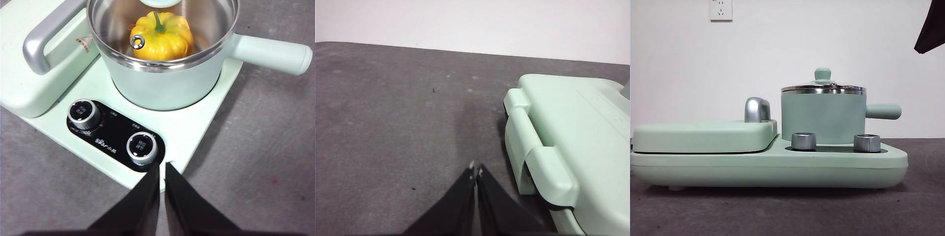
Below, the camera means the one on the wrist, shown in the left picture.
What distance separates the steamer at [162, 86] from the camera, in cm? 22.9 centimeters
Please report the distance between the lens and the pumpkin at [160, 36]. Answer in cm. 26.5 centimeters
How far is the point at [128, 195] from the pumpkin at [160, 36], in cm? 21.8 centimeters
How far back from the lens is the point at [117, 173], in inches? 9.8 inches
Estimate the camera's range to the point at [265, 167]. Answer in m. 0.296 meters
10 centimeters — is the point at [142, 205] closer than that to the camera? yes
